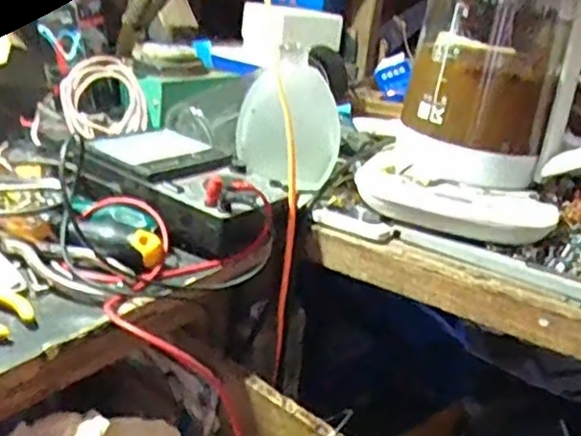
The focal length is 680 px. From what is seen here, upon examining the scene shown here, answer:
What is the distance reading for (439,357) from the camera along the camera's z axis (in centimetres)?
82.2

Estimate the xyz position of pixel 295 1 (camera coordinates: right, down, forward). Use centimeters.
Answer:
(0.7, -33.7, 106.2)

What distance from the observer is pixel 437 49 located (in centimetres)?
59.5

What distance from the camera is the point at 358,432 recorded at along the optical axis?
864 mm

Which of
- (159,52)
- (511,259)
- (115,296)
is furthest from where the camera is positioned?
(159,52)

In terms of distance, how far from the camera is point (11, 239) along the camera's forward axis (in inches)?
19.14

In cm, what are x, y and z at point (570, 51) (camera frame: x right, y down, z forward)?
(23.0, -13.6, 56.1)

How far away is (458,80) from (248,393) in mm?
314

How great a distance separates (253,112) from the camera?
0.619 metres

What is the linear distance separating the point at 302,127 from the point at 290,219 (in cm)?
10.0

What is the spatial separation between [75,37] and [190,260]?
308mm

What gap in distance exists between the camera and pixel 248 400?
0.522 m

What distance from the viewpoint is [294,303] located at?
26.44 inches

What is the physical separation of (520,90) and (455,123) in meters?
0.061

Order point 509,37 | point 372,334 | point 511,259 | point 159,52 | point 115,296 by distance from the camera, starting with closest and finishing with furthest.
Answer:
point 115,296 → point 511,259 → point 509,37 → point 159,52 → point 372,334

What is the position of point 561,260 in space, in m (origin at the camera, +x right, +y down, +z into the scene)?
(0.206, 0.033, 0.522)

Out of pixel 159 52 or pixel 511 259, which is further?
pixel 159 52

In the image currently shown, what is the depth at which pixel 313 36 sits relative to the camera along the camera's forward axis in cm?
82.0

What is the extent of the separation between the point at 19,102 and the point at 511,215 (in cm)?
50.5

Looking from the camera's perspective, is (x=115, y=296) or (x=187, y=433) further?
(x=187, y=433)

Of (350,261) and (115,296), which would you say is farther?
(350,261)

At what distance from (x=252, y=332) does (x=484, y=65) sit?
12.33 inches

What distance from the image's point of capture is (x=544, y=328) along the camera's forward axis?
0.491 m
